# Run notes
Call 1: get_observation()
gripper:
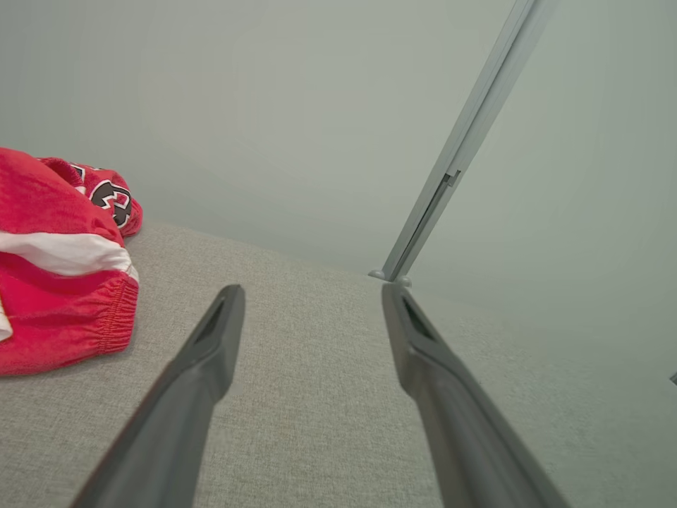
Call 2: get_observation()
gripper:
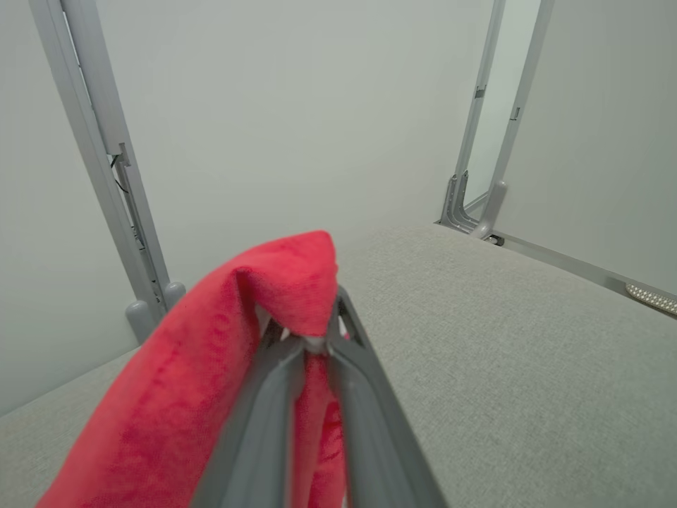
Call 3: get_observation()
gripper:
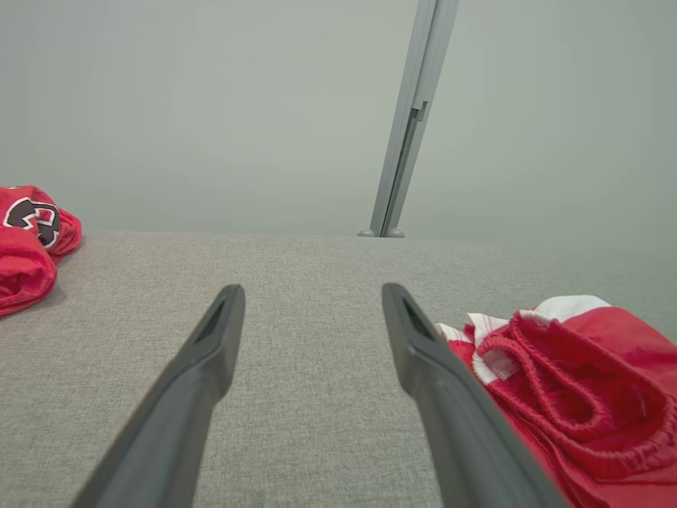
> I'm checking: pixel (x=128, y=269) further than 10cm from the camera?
yes
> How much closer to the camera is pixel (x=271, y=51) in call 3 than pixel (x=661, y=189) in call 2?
20.9cm
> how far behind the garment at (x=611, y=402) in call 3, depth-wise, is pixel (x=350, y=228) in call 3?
54.8cm
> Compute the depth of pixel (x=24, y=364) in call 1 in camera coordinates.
19.1cm
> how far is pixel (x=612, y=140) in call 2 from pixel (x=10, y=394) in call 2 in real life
123.6cm
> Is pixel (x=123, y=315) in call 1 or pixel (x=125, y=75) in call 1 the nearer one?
pixel (x=123, y=315) in call 1
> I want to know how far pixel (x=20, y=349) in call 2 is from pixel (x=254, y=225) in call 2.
42.6cm
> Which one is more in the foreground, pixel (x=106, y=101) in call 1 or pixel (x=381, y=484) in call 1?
pixel (x=381, y=484) in call 1
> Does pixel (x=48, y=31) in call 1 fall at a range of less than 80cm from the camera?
yes
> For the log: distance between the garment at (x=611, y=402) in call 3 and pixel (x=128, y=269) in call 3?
36.3cm
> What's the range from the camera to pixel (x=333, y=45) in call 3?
55.5cm
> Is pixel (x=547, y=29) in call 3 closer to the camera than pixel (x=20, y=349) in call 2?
no
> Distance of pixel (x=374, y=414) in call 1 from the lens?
26.5cm
